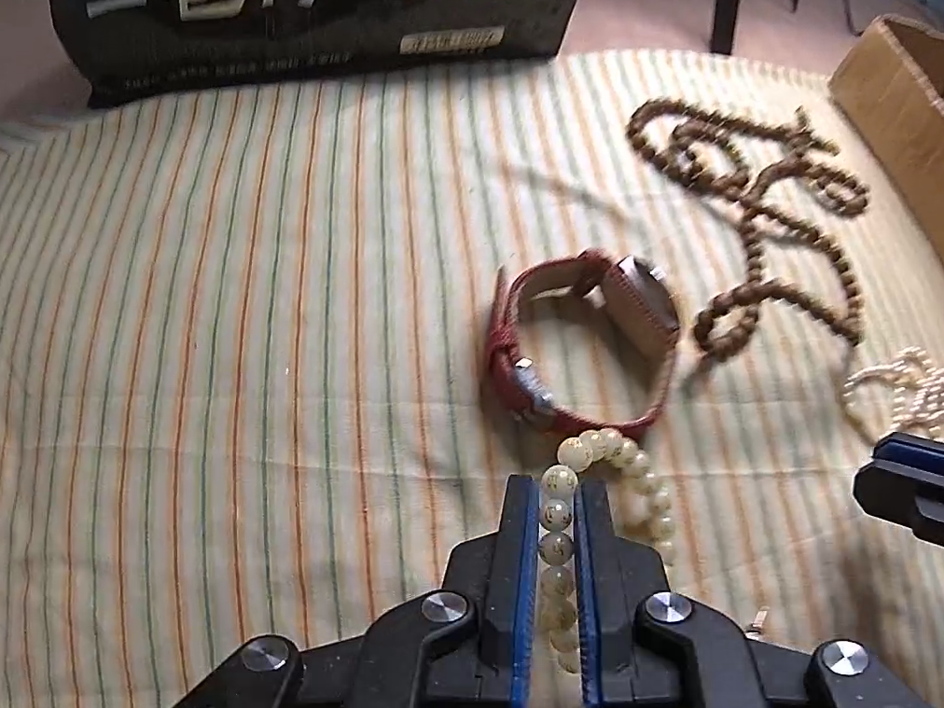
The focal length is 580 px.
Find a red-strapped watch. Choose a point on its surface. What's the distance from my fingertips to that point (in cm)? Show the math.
Where the fingertips would meet: pixel (550, 498), depth ≈ 13.1 cm
Red-strapped watch: pixel (640, 305), depth ≈ 17.4 cm
Forward = object depth - fingertip depth = 17.4 - 13.1 = 4.3 cm
Right of the fingertips ≈ 2.7 cm
Down from the fingertips ≈ -4.8 cm
Total distance = sqrt(forward^2 + right^2 + down^2) = sqrt(4.3^2 + 2.7^2 + (-4.8)^2) = 7.0 cm
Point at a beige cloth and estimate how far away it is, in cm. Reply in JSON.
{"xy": [142, 397], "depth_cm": 14.1}
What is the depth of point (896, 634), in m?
0.16
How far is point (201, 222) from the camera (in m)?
0.17
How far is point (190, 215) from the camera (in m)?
0.17
